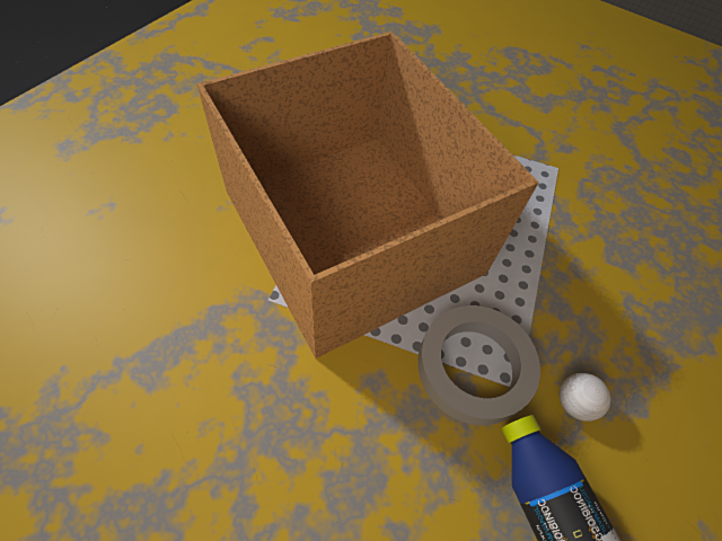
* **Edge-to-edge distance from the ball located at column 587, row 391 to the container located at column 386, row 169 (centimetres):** 13.4 centimetres
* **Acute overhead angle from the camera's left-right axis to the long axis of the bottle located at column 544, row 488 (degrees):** 70 deg
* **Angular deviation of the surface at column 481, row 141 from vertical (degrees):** 0 deg
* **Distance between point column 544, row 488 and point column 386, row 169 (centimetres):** 38.8 centimetres
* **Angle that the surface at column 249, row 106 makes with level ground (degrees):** 90 deg
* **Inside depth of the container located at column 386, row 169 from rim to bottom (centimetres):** 14.4 centimetres
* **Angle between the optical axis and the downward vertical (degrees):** 32 deg
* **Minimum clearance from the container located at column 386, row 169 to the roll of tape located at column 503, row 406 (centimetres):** 2.5 centimetres
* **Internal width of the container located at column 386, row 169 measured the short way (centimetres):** 20.3 centimetres
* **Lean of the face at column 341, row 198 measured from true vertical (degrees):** 90 deg
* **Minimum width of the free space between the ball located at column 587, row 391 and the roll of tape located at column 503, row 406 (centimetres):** 2.2 centimetres
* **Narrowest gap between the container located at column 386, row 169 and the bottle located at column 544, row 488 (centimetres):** 14.1 centimetres
